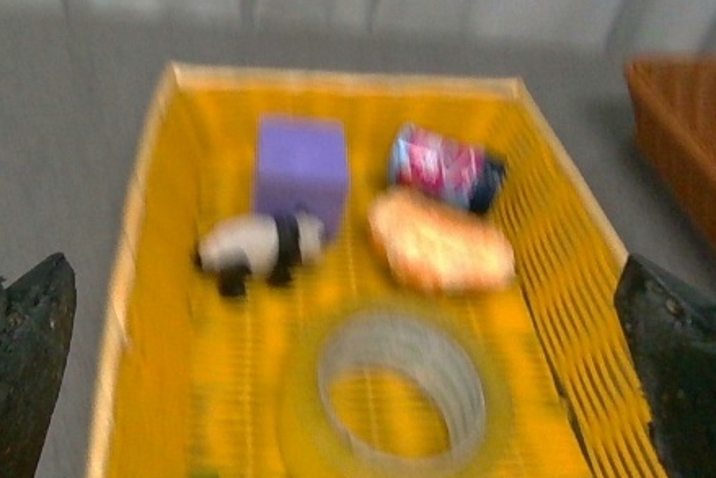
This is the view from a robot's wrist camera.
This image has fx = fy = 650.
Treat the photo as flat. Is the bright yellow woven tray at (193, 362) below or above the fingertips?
The bright yellow woven tray at (193, 362) appears below the fingertips in the photo.
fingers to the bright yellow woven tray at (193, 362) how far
I estimate 11.5 inches.
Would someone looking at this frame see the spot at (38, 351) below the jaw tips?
Yes.
